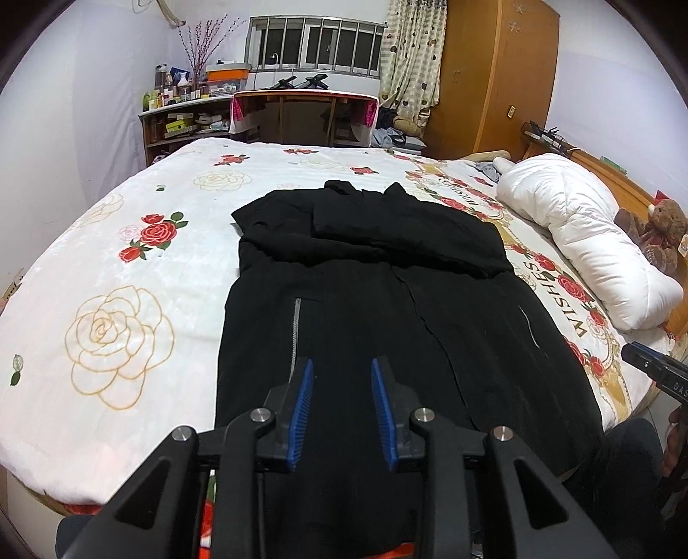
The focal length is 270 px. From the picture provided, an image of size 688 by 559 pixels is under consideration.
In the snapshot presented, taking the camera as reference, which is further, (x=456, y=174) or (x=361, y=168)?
(x=456, y=174)

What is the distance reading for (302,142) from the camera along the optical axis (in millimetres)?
1701

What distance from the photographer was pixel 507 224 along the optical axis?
0.756m

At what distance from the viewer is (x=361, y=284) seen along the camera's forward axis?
0.336 metres

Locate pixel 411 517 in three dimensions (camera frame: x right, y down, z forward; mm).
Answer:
(55, 171, 144)

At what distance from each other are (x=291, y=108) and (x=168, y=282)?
1905mm

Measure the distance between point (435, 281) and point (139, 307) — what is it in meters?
0.437

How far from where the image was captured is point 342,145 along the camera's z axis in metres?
1.580

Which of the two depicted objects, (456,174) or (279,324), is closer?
(279,324)

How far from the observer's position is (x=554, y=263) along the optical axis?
1.997 feet

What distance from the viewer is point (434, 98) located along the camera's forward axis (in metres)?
1.536

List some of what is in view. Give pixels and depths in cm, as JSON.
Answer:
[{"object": "floral bed", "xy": [129, 267], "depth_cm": 34.7}, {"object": "black coat", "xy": [366, 310], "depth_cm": 30.0}]

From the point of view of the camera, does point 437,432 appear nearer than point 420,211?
Yes

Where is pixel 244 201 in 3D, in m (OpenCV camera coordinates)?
(-0.231, -0.225, 0.584)

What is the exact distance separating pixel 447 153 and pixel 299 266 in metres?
1.750

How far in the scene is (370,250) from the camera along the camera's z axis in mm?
395

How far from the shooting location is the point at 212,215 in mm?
515

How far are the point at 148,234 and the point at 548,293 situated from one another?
89.2 cm
